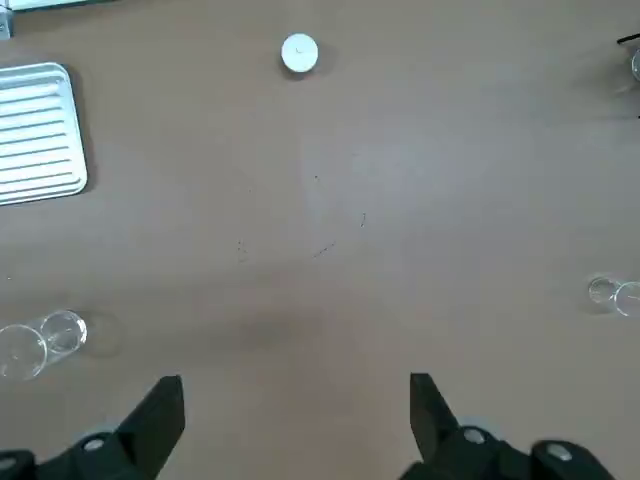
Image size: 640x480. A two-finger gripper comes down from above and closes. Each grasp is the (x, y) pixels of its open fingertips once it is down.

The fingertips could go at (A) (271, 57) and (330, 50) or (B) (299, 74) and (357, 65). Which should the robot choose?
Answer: A

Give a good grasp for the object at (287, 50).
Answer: [[278, 64], [324, 56]]

